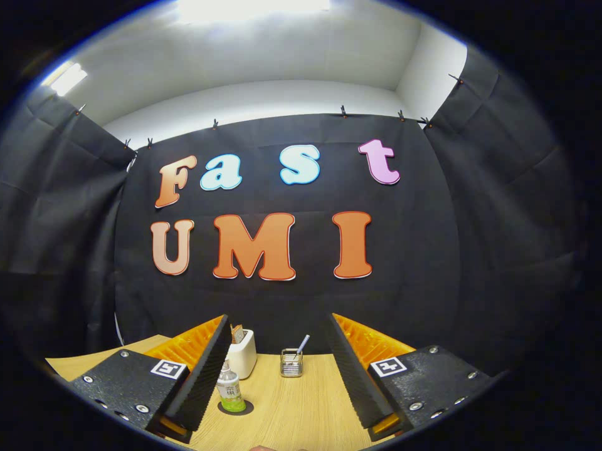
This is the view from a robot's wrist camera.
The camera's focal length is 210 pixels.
**Where along the depth axis is the white holder at 244,354, counting from the camera? Report lengths in centimetres. Tell me briefly.**
Seen from the camera, the white holder at 244,354 lies at a depth of 48.0 cm.

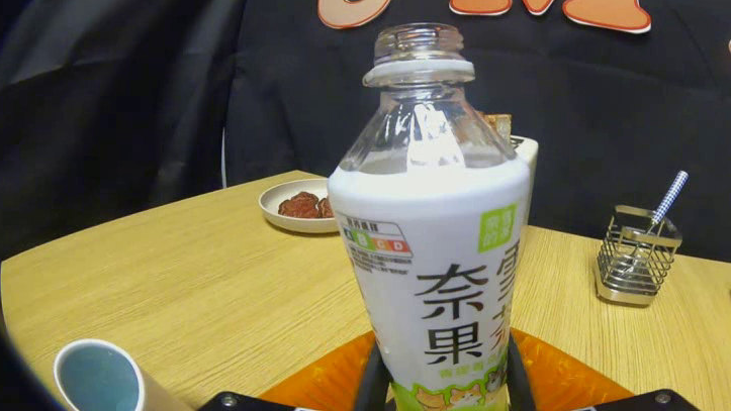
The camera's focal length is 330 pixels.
**Where along the depth axis is the orange coaster at 577,381, counting from the camera? Report lengths in centimetres. Tell me briefly.**
Seen from the camera, the orange coaster at 577,381 lies at a depth of 7.9 cm.

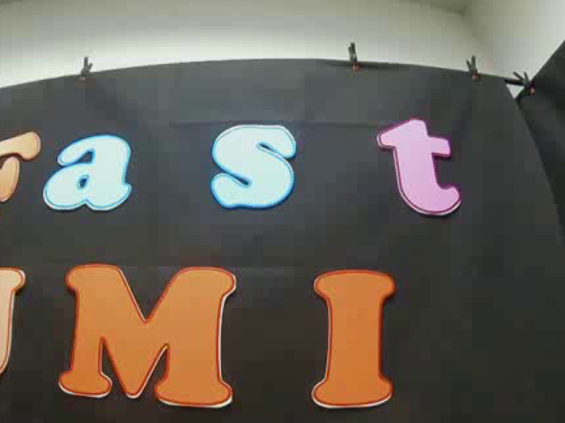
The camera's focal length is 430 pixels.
**Where along the depth axis is point 423,112, counting from the camera? Report lengths in centimetres. Tell me briefly.**
Seen from the camera, point 423,112 lies at a depth of 105.1 cm.

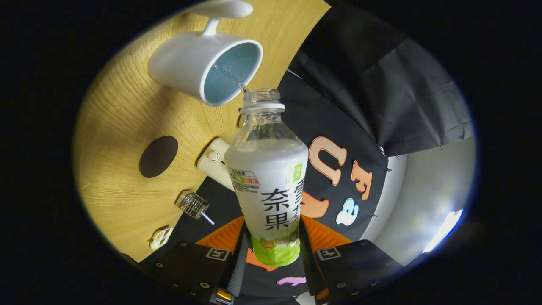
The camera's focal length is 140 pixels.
**Where along the depth axis is the white cylinder at 214,163, counting from the camera? Report lengths in centimetres. Tell me briefly.**
Seen from the camera, the white cylinder at 214,163 lies at a depth of 36.0 cm.

